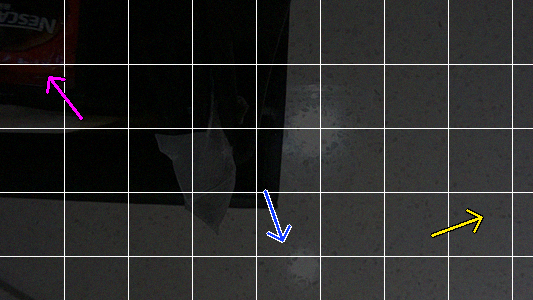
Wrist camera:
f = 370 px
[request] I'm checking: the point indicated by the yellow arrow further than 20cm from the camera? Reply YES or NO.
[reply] YES
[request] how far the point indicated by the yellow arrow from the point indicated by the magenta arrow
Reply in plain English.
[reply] Straight-line distance, the point indicated by the yellow arrow to the point indicated by the magenta arrow: 28.5cm.
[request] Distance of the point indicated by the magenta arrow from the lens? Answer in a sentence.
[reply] The photo places the point indicated by the magenta arrow at a depth of 15.9cm.
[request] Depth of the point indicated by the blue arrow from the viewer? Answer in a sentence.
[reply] From where the picture was taken, the point indicated by the blue arrow is about 25.9cm away.
